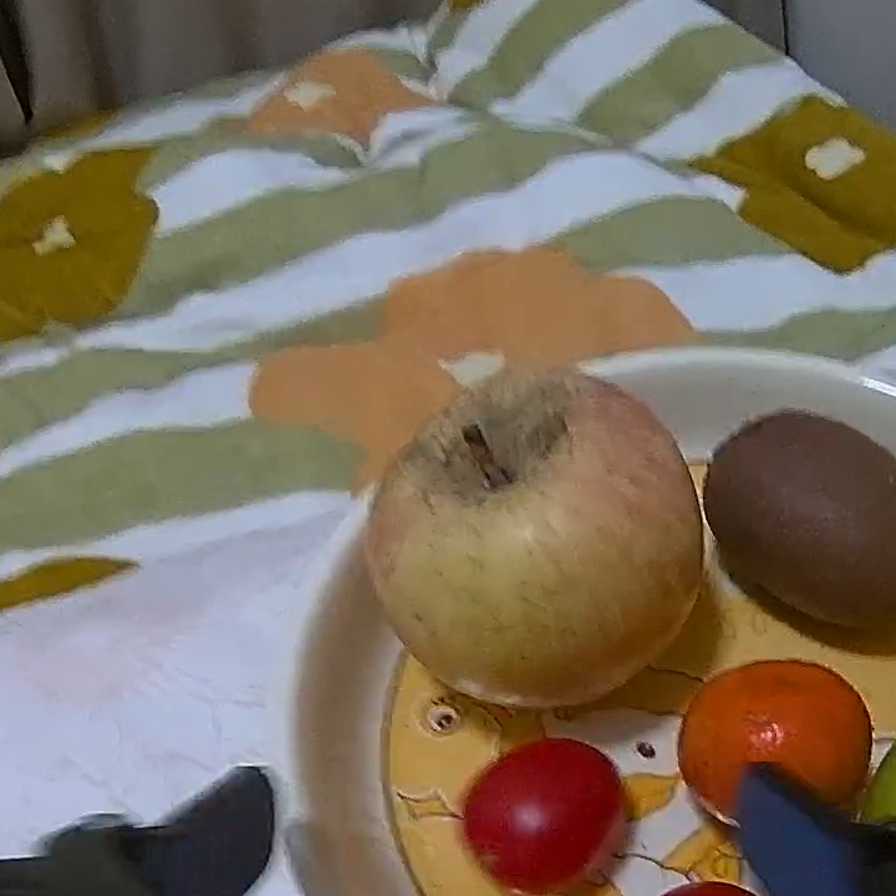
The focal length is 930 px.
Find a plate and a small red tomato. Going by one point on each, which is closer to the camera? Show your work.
Plate: at (380, 753), depth: about 21.0 cm
Small red tomato: at (545, 809), depth: about 17.6 cm
Depths: 17.6 < 21.0
Closer: small red tomato
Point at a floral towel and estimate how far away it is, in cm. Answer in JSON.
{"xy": [144, 337], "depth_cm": 66.8}
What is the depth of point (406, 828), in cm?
20.0
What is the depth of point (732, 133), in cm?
77.2
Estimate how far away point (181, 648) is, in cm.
24.7
